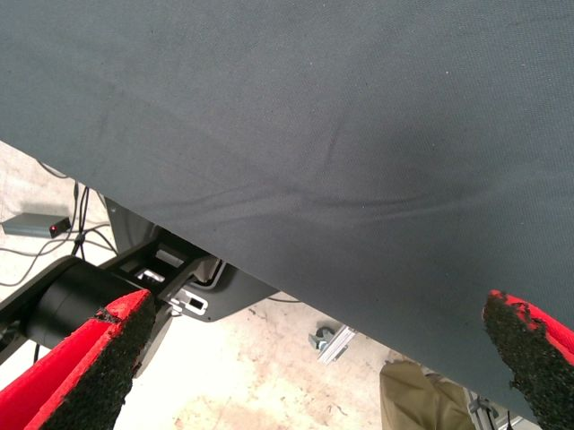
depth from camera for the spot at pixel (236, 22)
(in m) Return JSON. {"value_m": 0.169}
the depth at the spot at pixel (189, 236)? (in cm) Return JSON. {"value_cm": 20.5}
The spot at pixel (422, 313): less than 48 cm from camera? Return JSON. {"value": true}
